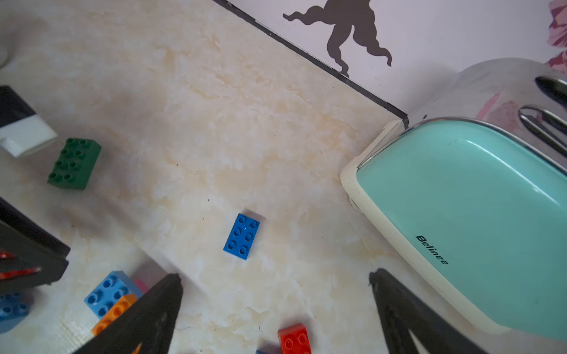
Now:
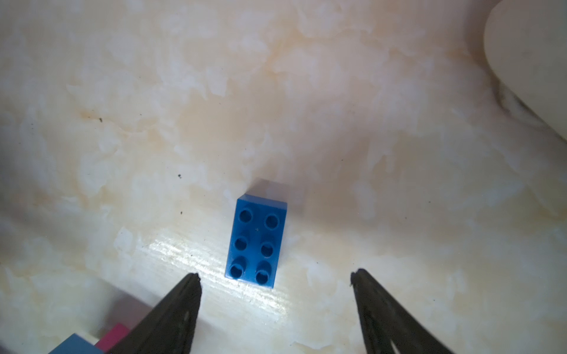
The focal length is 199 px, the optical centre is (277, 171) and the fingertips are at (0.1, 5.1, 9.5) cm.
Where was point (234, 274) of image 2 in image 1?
[229, 248]
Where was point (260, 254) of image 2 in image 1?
[244, 240]
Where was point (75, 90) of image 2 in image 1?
[169, 149]
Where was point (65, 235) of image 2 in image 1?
[129, 217]
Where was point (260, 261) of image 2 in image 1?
[242, 244]
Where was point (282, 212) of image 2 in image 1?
[258, 222]
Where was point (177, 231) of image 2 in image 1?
[198, 227]
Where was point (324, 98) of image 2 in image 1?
[283, 183]
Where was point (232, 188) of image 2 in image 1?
[233, 211]
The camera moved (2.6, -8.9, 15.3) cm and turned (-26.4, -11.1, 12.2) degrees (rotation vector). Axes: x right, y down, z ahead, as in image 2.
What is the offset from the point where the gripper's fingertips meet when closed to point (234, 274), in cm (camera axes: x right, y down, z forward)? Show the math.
In image 1: (229, 248)
Lens distortion: small
Corrected for the turn = (229, 248) rotated by (26.4, 11.1, -12.2) degrees = (277, 156)
Shift in y = 156 − 274 = -118 px
Pixels from centre = 156 − 171 = -15 px
Depth = (focal length × move down − pixels from centre × move ahead) ÷ shift = (199 × (-8.9) − (-15) × 15.3) ÷ (-118) = (-1771.1 − (-229.5)) ÷ (-118) = -1541.6 ÷ (-118) = 13.1 cm
Right of the camera ≈ -2.8 cm
Down from the camera ≈ 6.3 cm
From the fingertips = (right, down, depth) − fingertips = (-2.8, 6.3, 13.1) − (0.1, 5.1, 9.5) = (-2.9, 1.2, 3.6) cm
Between the fingers? no
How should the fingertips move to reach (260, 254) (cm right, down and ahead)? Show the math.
In image 1: (244, 240)
Lens distortion: small
Corrected for the turn = (244, 240) rotated by (26.4, 11.1, -12.2) degrees = (289, 147)
Shift in y = 147 − 254 = -107 px
Pixels from centre = 147 − 171 = -24 px
Depth = (focal length × move down − pixels from centre × move ahead) ÷ shift = (199 × (-8.9) − (-24) × 15.3) ÷ (-107) = (-1771.1 − (-367.2)) ÷ (-107) = -1403.9 ÷ (-107) = 13.1 cm
Right of the camera ≈ -1.1 cm
Down from the camera ≈ 5.1 cm
From the fingertips = (right, down, depth) − fingertips = (-1.1, 5.1, 13.1) − (0.1, 5.1, 9.5) = (-1.2, 0.0, 3.6) cm
Between the fingers? no
